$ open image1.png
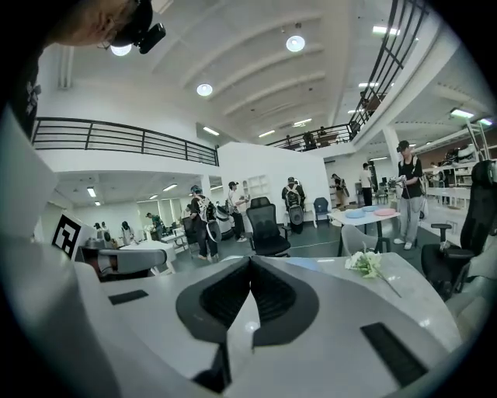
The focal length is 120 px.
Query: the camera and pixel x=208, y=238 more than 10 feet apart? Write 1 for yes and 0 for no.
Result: 0
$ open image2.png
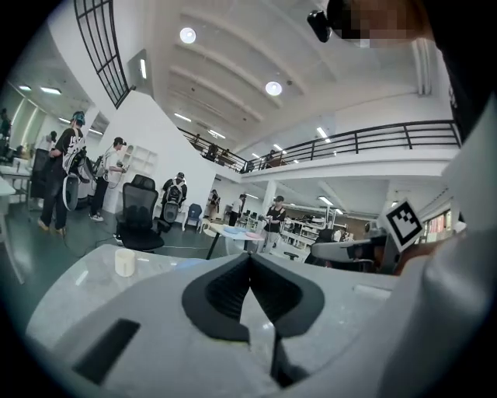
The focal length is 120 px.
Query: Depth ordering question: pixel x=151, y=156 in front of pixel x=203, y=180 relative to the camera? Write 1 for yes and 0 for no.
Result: 1
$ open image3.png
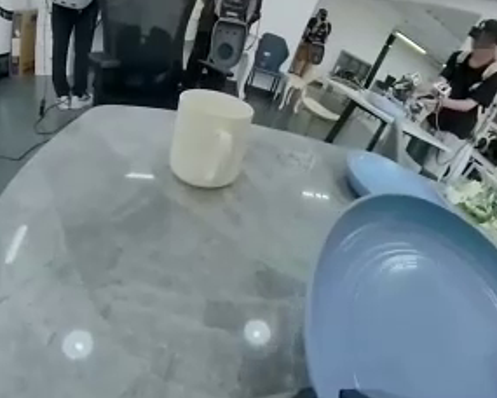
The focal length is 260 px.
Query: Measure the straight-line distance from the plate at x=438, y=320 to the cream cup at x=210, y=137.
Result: roughly 0.9 feet
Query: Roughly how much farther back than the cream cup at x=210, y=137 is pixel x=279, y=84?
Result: roughly 10.2 feet
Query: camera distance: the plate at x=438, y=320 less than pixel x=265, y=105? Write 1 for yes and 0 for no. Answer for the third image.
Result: 1
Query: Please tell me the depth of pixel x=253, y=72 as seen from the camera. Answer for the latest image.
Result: roughly 10.8 feet
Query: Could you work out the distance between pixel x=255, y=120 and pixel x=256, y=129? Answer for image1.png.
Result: roughly 1.9 feet
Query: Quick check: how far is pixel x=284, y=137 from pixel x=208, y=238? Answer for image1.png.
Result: roughly 18.7 feet
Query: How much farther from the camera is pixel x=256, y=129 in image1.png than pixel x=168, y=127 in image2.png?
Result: 10.2 feet
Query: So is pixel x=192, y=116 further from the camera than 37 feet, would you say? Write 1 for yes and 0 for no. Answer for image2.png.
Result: 0
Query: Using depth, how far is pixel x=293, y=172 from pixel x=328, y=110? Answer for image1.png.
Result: roughly 14.1 feet
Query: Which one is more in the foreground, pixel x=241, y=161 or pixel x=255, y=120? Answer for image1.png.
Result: pixel x=241, y=161
